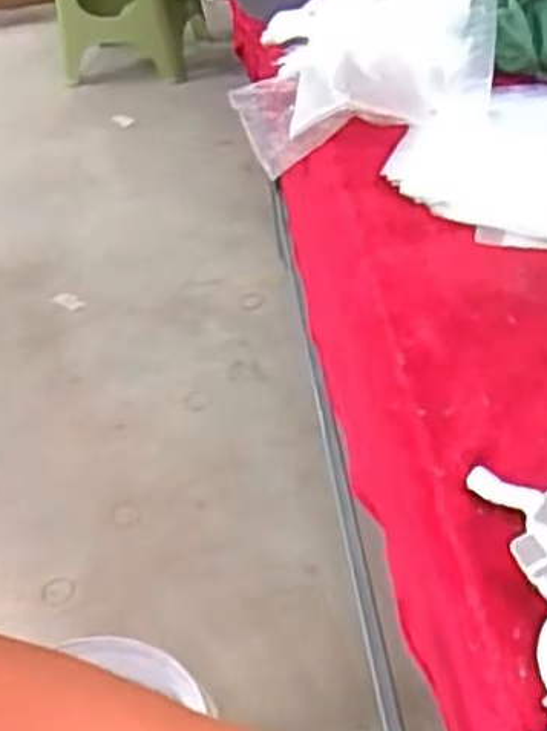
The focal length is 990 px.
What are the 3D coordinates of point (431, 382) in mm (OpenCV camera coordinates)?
(88, 9, 547)

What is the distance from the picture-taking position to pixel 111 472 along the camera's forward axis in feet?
5.263

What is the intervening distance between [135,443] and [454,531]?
47.60 inches

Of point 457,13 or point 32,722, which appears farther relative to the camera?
point 457,13

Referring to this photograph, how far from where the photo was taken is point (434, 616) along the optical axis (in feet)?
1.415

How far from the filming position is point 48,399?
5.631 ft

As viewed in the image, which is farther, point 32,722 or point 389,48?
point 389,48

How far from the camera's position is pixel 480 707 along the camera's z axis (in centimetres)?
39.1

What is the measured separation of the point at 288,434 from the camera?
5.032ft

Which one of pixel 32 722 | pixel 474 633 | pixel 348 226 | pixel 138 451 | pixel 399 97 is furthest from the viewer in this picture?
pixel 138 451

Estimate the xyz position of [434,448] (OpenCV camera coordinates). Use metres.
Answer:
(0.082, 0.042, 0.501)

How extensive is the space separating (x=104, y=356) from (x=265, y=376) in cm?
30.6

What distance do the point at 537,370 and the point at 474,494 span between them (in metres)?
0.106

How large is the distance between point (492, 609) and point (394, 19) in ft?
2.088

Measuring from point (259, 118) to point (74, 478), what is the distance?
3.007ft

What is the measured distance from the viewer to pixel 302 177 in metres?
0.782

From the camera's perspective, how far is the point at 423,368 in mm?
557

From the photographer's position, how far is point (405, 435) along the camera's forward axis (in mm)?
518

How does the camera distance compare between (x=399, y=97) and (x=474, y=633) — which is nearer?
(x=474, y=633)

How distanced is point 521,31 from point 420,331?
1.249ft

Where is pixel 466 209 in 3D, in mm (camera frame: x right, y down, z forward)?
(135, -109, 682)

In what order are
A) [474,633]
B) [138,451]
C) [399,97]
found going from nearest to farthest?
[474,633] < [399,97] < [138,451]

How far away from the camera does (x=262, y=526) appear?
54.85 inches
